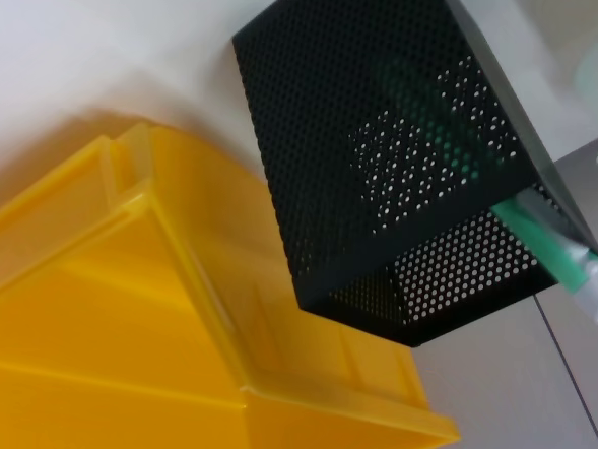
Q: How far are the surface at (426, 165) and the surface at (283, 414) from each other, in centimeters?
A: Best guess: 25.8 cm.
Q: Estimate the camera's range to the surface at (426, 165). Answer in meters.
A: Somewhere near 0.155 m.
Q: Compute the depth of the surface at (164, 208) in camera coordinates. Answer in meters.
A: Somewhere near 0.192 m.
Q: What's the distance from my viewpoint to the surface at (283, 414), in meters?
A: Close to 0.374 m.
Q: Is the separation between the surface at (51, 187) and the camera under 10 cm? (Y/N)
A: N
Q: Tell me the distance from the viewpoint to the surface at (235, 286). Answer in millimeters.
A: Around 211 mm.
